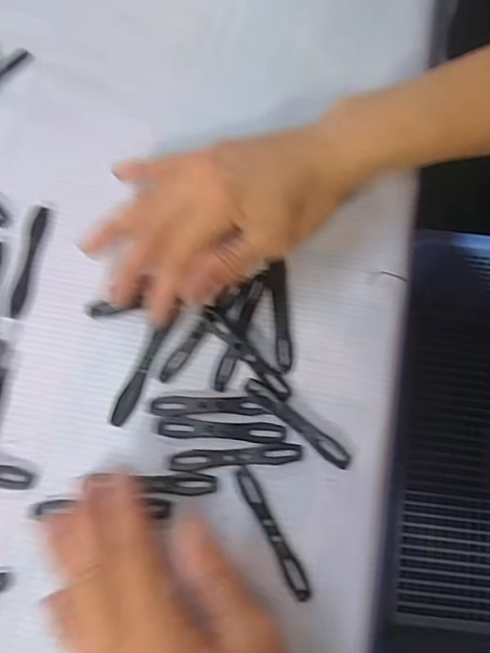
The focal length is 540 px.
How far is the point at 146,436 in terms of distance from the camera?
31.0 centimetres

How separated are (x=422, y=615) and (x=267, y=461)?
0.217 meters

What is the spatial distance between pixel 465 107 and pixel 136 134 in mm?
213

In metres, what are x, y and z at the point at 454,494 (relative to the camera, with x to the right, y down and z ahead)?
(0.173, 0.132, 0.421)

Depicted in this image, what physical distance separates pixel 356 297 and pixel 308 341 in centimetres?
3.7

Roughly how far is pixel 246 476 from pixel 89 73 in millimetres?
291

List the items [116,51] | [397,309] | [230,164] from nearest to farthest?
[230,164], [397,309], [116,51]

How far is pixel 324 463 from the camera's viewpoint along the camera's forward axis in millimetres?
289

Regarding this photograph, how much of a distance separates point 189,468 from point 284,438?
5.0 centimetres

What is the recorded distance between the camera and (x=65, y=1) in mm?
407

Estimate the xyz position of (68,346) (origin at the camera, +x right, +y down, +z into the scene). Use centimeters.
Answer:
(-9.0, 0.8, 33.4)

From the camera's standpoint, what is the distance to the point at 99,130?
373 mm

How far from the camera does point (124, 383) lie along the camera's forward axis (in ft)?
1.054

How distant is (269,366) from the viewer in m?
0.306

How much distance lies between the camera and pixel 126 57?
0.393 metres

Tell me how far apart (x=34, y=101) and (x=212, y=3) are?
14.7cm

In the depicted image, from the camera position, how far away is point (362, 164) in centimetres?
27.3

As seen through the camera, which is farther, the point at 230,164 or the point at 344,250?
the point at 344,250

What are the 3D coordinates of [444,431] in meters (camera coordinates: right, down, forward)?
(0.169, 0.085, 0.431)

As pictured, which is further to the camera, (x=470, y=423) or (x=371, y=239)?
(x=470, y=423)

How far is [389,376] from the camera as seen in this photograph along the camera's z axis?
0.969 ft

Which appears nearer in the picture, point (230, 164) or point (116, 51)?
point (230, 164)

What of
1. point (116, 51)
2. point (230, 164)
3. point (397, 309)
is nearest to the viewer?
point (230, 164)
